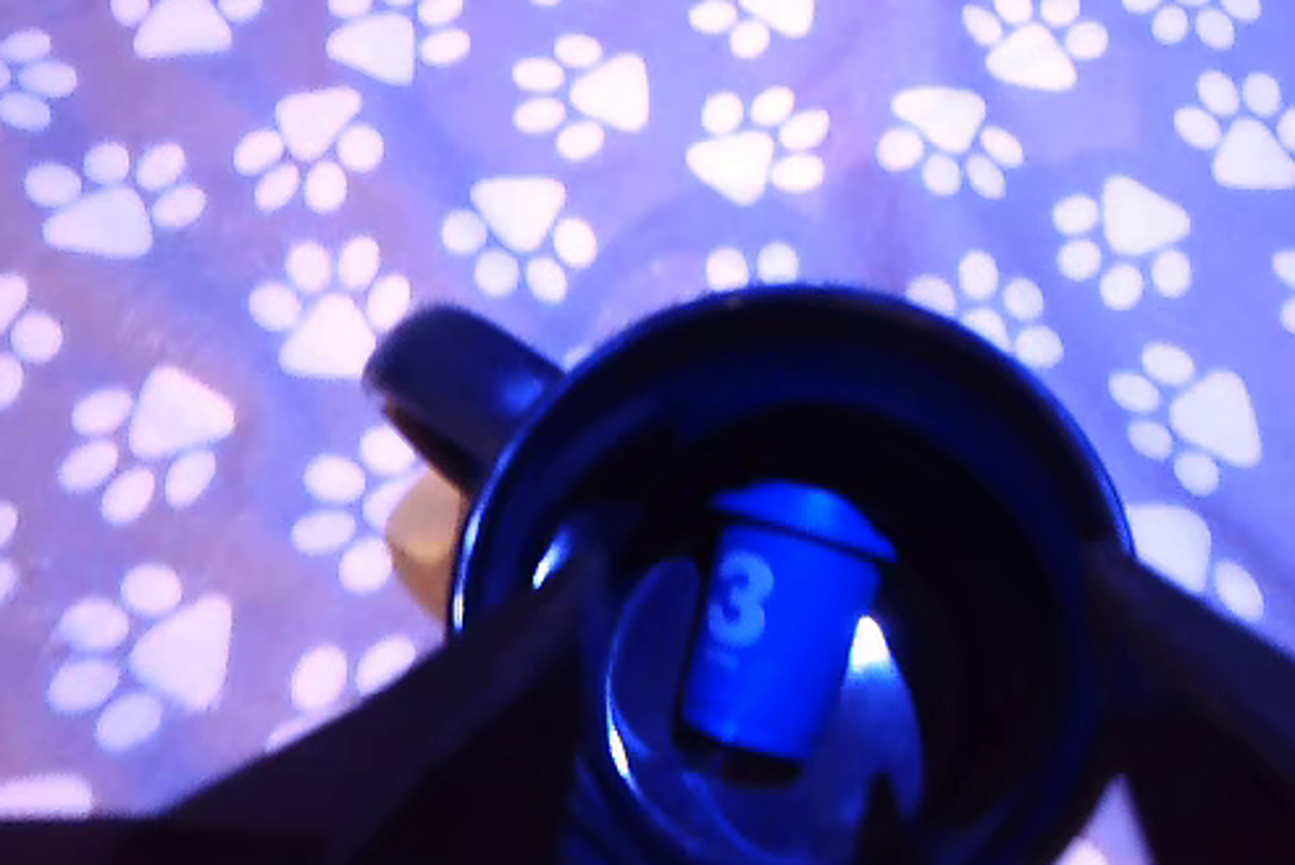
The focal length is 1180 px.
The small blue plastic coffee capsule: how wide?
0.025 m
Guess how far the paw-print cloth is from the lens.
0.288 m
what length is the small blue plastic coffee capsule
0.044 m
